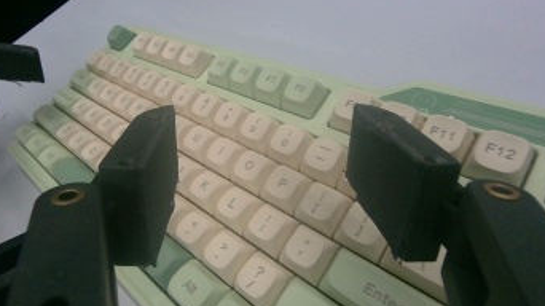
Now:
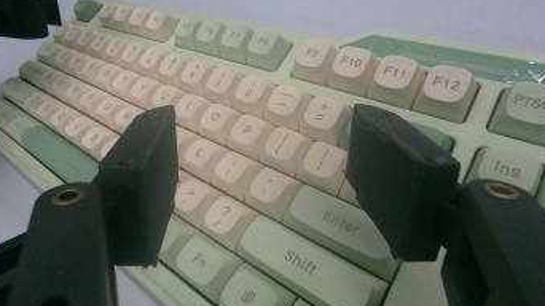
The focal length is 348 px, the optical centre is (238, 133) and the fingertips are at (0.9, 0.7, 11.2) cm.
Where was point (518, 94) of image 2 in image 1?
out of view
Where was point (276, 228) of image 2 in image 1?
[311, 293]
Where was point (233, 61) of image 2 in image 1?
[268, 104]
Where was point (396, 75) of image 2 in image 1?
[443, 137]
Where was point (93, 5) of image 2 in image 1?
[126, 34]
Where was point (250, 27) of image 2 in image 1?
[287, 72]
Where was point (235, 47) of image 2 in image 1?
[270, 91]
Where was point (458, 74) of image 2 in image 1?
[513, 141]
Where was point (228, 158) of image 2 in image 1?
[263, 212]
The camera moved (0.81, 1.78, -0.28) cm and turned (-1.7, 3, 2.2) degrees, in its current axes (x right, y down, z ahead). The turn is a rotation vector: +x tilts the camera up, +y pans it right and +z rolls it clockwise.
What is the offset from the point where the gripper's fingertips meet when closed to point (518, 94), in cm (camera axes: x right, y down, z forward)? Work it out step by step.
Match in image 1: out of view, so can't triangulate
Depth by eye ≈ 11.6 cm
Right of the camera ≈ 9.5 cm
Down from the camera ≈ -1.3 cm
Offset = (right, down, depth) - fingertips = (9.5, -1.3, 11.6) - (0.9, 0.7, 11.2) = (8.6, -2.0, 0.4) cm
Would closing now pinch that exact spot? no
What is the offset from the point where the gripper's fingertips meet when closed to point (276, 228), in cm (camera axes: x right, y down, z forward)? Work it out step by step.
Match in image 1: (311, 293)
Lens distortion: small
Without the rotation = (311, 293) rotated by (1.7, -3, -2.2) degrees = (297, 277)
Disparity in y = 277 - 228 = 49 px
Pixels from centre = 277 - 133 = 144 px
Depth = (focal length × move down - pixels from centre × move ahead) / disparity = (348 × 1.78 - 144 × (-0.28)) / 49 = (619.44 - (-40.32)) / 49 = 659.76 / 49 = 13.5 cm
Right of the camera = (x - centre x) × depth / focal length = (276 - 238) × 13.5 / 348 = 1.5 cm
Down from the camera = (y - centre y) × depth / focal length = (228 - 133) × 13.5 / 348 = 3.7 cm
Offset = (right, down, depth) - fingertips = (1.5, 3.7, 13.5) - (0.9, 0.7, 11.2) = (0.6, 3.0, 2.3) cm
Would closing now pinch that exact spot? no
